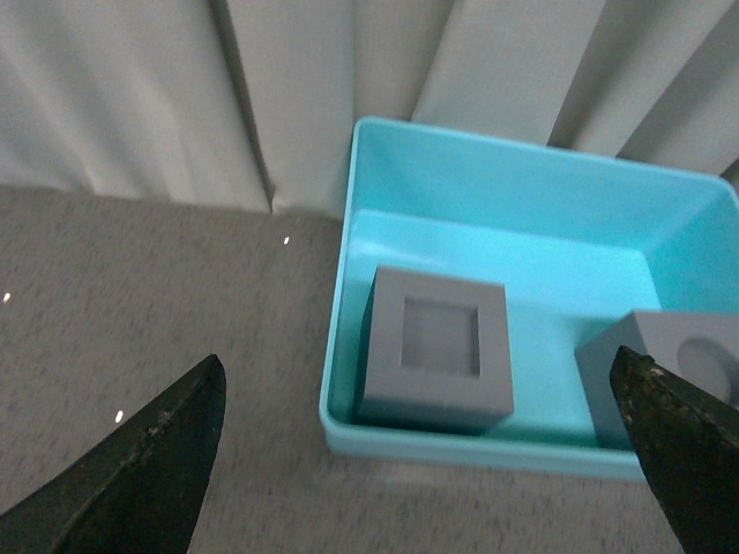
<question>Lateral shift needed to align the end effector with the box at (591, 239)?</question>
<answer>0.210 metres to the right, more or less.</answer>
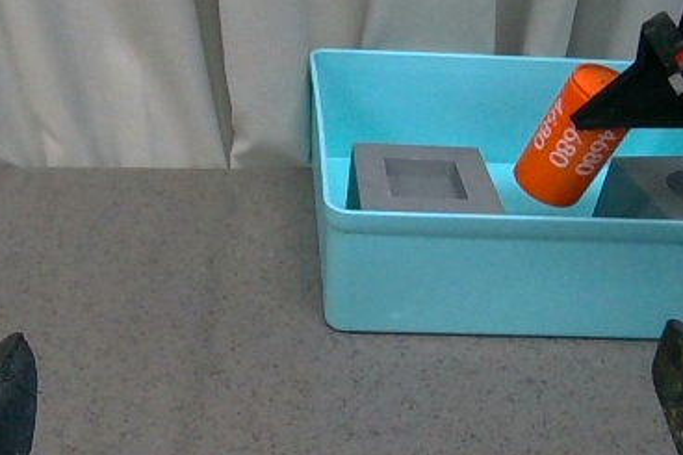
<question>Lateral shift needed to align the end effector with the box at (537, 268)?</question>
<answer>0.152 metres to the right, more or less.</answer>
